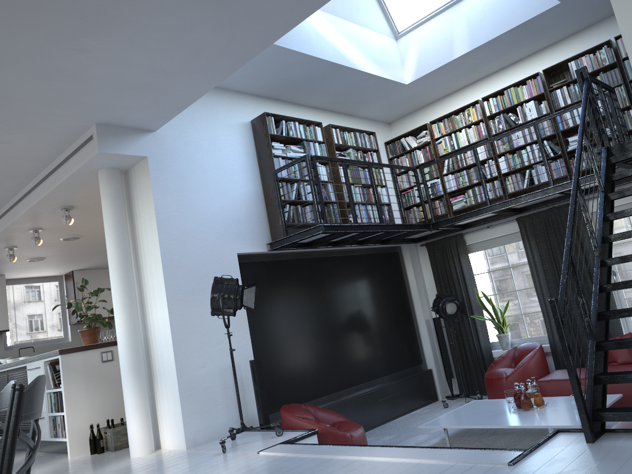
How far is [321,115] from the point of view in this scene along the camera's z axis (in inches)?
319

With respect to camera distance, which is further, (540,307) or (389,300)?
(389,300)

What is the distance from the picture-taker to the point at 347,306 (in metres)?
7.56

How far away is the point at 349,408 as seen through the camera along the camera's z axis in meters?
6.97

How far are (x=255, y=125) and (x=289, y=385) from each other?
10.6 ft

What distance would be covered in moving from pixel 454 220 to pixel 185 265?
366 centimetres

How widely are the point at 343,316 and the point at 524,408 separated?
2.68 metres

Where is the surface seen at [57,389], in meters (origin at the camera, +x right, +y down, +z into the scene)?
(-3.02, 2.03, 6.37)

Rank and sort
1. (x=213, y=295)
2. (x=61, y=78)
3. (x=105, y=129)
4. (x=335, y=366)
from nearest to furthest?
1. (x=61, y=78)
2. (x=213, y=295)
3. (x=105, y=129)
4. (x=335, y=366)

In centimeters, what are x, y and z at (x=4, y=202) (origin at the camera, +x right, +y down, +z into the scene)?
(-422, -18, 740)

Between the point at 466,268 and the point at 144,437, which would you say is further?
the point at 466,268

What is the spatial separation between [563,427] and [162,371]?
12.5 ft

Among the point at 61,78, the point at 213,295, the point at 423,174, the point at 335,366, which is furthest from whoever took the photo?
the point at 423,174

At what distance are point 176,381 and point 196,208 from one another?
1.85 m

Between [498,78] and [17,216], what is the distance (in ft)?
22.7

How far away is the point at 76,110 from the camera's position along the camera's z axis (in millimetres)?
5168

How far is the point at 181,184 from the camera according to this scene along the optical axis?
6.05m

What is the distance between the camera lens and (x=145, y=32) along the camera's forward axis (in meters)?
4.13

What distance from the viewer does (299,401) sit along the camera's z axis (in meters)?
6.54

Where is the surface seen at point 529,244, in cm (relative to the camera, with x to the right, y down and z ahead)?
(293, 41, 750)

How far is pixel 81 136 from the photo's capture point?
227 inches

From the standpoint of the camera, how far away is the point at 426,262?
879cm

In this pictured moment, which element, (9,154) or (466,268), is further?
(466,268)
